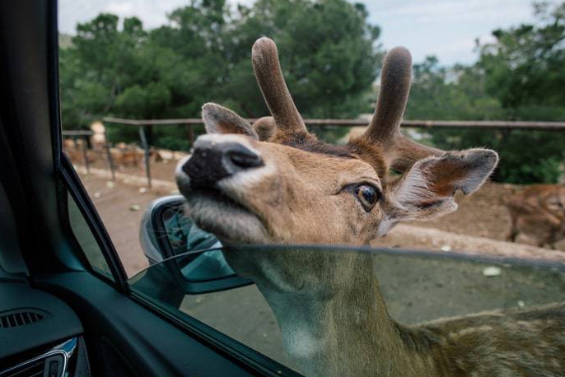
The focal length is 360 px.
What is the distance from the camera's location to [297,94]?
13.9ft

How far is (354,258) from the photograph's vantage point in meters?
1.27

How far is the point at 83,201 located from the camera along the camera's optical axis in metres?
1.63

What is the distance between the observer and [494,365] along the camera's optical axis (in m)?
1.52

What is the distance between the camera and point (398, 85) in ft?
5.92

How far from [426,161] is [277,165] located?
0.91 metres

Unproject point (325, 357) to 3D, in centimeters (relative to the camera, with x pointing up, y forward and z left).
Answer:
(-65, 137, -17)

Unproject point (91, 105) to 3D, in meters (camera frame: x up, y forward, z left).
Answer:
(2.44, 10.46, 5.62)

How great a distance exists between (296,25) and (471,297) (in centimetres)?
294

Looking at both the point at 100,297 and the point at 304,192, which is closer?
the point at 304,192

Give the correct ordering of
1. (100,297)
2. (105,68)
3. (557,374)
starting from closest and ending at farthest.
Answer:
(557,374), (100,297), (105,68)

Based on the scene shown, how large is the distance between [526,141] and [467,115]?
1247mm

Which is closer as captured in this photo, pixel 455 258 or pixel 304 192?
pixel 455 258

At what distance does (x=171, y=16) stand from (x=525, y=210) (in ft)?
19.1

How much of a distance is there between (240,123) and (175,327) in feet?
3.24

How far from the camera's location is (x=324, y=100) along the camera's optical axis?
16.7 feet

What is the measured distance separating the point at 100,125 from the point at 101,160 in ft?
5.58

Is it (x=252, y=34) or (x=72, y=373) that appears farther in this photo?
(x=252, y=34)

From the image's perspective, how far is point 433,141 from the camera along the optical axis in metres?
7.05

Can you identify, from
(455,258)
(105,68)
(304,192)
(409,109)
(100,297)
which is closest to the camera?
(455,258)

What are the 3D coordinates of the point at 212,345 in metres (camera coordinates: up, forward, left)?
(-0.58, 1.32, 0.26)

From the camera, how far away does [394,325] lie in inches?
64.2

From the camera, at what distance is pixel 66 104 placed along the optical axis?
1035cm
